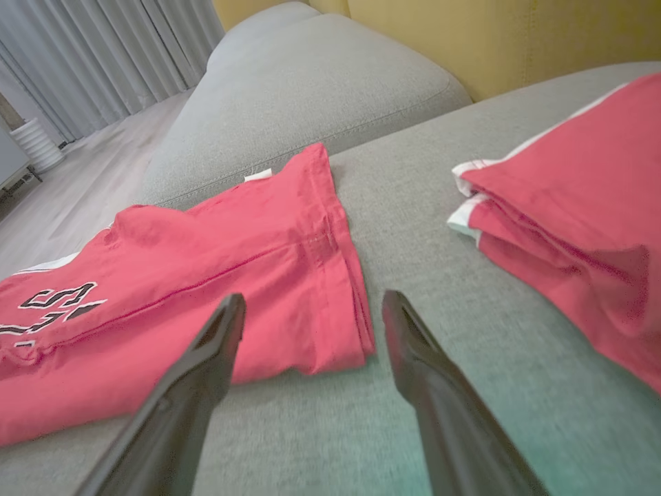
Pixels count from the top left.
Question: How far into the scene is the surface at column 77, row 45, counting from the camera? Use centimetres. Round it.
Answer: 286 cm

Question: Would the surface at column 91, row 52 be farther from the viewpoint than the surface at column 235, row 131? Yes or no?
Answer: Yes

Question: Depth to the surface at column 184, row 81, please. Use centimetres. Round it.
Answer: 317 cm

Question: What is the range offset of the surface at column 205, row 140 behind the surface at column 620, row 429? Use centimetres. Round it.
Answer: 44 cm

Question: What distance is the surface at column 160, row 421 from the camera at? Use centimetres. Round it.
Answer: 6 cm

